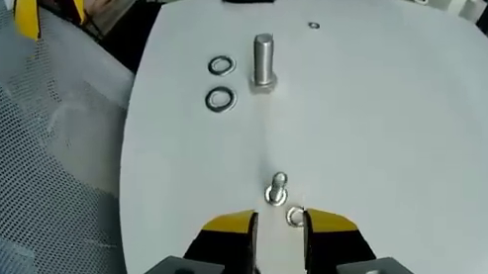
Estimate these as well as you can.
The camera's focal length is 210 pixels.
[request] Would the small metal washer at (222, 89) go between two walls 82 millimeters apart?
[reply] yes
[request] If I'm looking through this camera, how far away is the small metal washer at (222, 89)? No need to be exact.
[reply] ~235 millimeters
